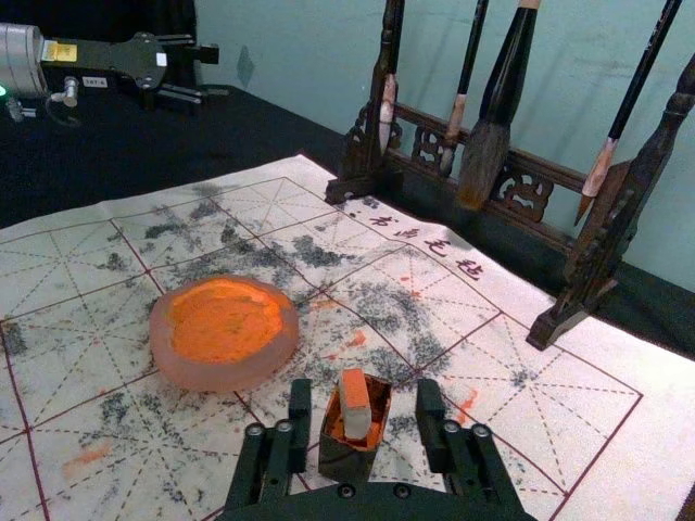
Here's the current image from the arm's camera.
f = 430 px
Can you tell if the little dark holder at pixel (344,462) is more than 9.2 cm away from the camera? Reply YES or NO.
YES

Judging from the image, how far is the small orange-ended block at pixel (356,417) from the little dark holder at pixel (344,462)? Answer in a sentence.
I get 3.8 cm.

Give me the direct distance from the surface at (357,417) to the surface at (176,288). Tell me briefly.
Looks like 18.7 cm.

